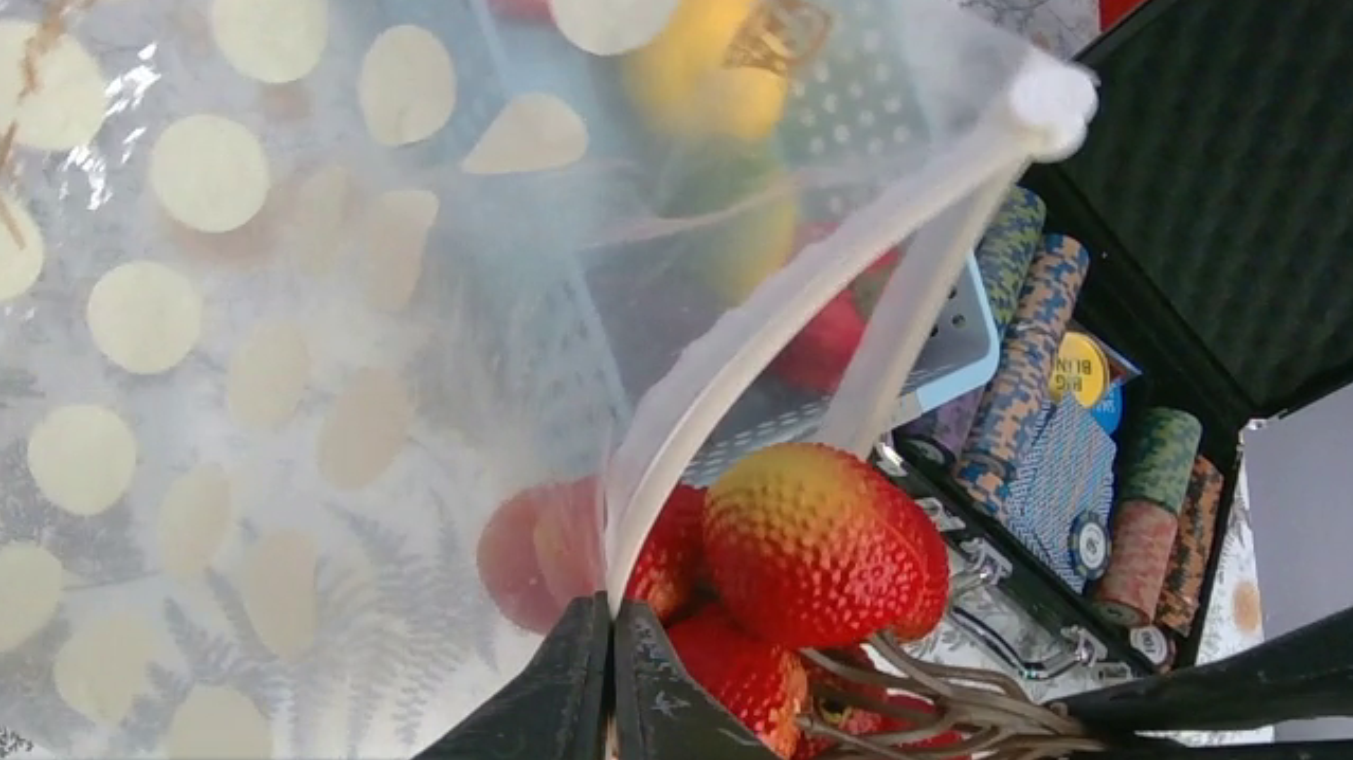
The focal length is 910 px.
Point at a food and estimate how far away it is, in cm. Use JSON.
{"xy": [826, 555], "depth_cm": 15.1}
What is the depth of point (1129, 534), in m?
0.550
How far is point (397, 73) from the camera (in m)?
0.356
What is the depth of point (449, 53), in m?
0.357
